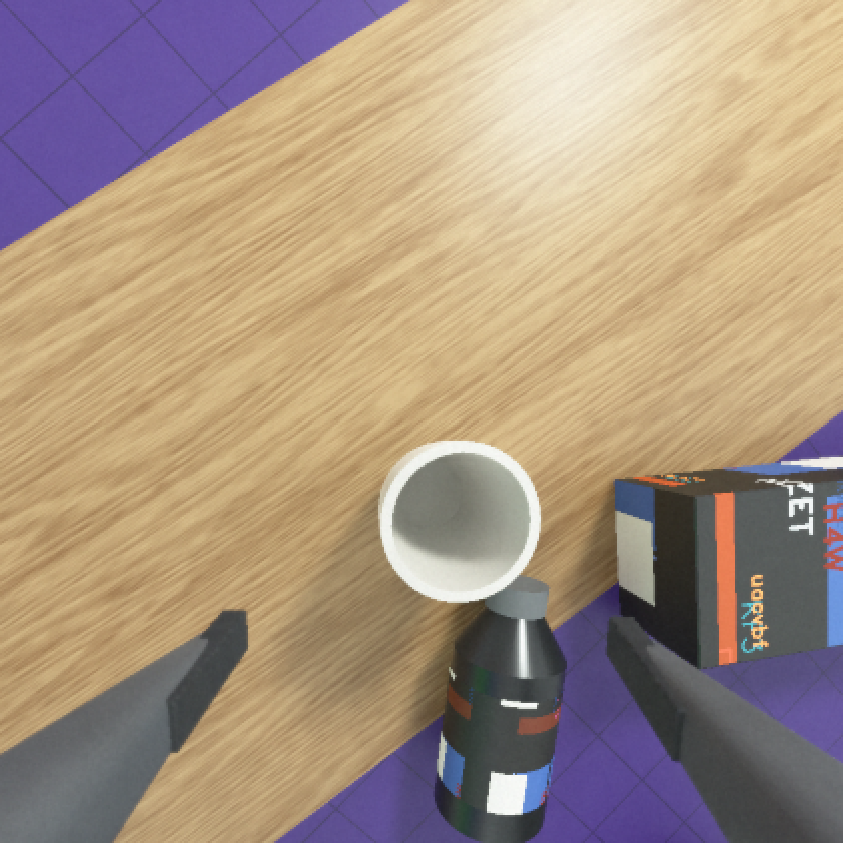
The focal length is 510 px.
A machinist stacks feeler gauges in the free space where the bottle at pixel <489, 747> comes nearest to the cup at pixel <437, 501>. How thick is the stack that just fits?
2.3 cm

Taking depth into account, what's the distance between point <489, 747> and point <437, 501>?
11.6 cm

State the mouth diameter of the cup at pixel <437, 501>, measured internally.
5.1 cm

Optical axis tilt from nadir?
8°

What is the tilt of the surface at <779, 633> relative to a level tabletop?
0°

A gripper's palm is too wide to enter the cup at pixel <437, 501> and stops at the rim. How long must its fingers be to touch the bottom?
7.8 cm

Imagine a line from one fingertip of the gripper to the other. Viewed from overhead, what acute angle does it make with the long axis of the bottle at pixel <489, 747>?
84°

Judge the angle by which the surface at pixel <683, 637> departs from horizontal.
90°

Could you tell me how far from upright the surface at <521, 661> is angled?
55°

